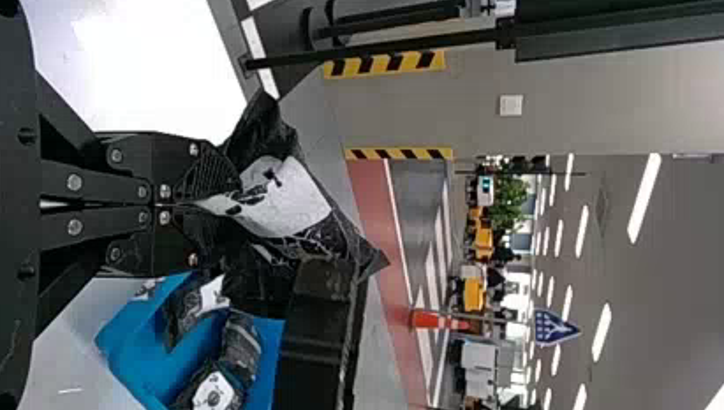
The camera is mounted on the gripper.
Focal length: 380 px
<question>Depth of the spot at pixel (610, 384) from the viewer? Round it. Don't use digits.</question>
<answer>Four hundred eighty-eight centimetres.</answer>
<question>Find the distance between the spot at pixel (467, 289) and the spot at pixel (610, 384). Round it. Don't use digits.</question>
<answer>Three hundred five centimetres.</answer>
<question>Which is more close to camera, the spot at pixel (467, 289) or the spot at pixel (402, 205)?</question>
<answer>The spot at pixel (402, 205).</answer>
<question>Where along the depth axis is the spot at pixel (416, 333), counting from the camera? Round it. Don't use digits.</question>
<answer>Five hundred twenty-five centimetres.</answer>
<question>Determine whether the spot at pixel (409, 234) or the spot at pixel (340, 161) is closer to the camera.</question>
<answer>The spot at pixel (340, 161).</answer>
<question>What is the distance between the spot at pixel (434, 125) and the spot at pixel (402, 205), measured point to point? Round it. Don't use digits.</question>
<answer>One hundred ninety-four centimetres.</answer>
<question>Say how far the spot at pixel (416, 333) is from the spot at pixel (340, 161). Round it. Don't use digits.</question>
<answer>Three hundred thirty-four centimetres.</answer>
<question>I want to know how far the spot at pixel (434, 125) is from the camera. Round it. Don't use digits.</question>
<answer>Two hundred forty-nine centimetres.</answer>
